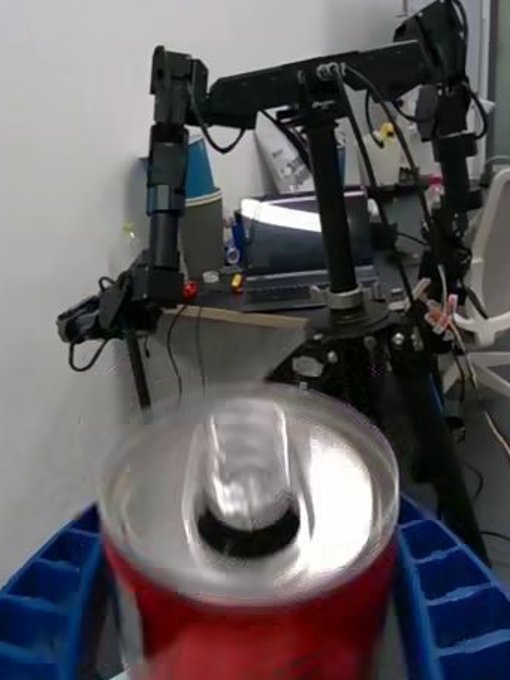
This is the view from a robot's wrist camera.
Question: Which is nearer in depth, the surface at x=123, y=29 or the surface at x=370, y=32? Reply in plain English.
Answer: The surface at x=123, y=29 is closer.

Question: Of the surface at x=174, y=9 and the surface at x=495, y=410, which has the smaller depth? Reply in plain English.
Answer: That would be the surface at x=174, y=9.

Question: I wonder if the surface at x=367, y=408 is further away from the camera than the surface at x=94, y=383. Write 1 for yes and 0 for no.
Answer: 0

